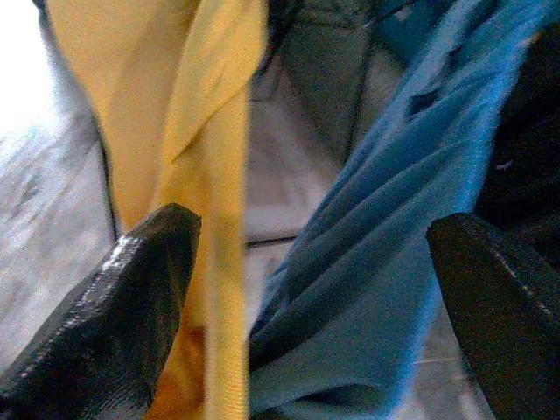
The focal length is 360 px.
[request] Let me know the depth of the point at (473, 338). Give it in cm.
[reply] Somewhere near 7.9 centimetres.
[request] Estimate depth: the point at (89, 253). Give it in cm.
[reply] Maybe 82.8 centimetres.
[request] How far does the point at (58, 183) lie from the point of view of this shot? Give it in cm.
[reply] Estimated at 91.8 centimetres.
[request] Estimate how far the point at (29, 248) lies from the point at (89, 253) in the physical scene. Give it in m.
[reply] About 0.126 metres.
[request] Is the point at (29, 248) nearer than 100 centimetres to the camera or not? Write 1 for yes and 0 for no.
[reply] 1
